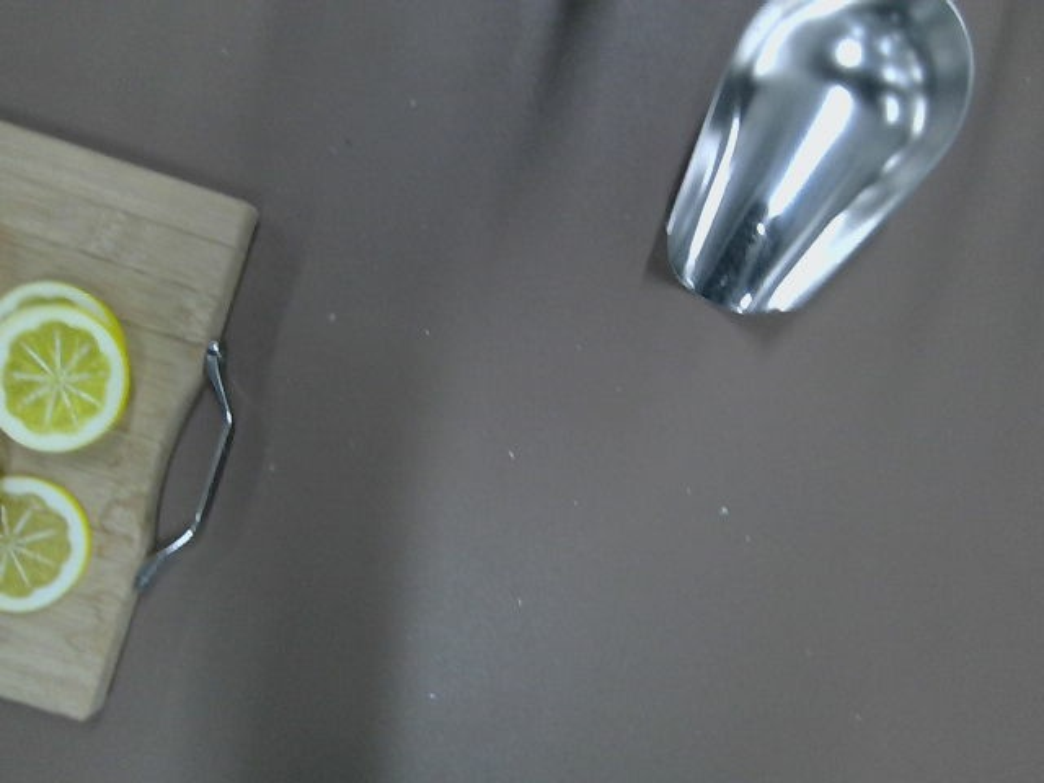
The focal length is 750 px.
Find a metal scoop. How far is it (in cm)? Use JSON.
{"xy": [842, 98], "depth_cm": 31.8}
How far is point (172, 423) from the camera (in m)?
0.326
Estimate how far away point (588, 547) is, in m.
0.351
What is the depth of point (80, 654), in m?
0.329
